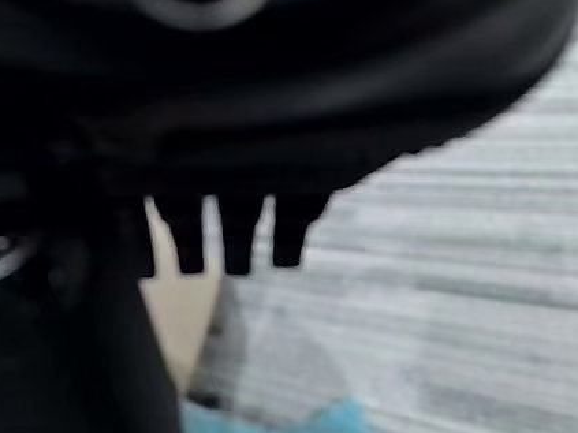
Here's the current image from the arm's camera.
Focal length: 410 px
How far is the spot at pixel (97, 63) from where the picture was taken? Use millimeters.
about 44 millimeters
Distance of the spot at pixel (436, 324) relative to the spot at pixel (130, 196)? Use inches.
about 18.0 inches
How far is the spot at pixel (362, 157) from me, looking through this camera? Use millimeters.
about 67 millimeters
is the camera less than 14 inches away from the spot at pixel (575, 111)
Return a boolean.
false
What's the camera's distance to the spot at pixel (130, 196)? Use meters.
about 0.072 meters
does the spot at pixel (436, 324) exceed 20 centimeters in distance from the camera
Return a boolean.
true
